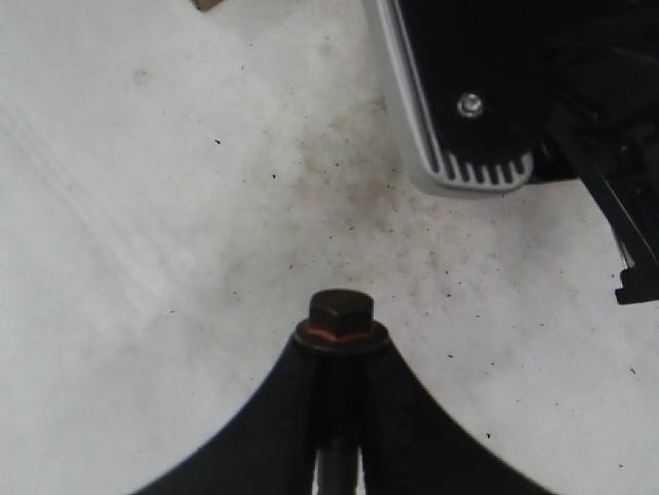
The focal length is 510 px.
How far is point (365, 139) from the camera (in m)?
0.26
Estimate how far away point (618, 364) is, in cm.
25.0
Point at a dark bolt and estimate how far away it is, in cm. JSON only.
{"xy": [340, 314], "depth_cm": 10.2}
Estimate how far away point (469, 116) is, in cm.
11.3
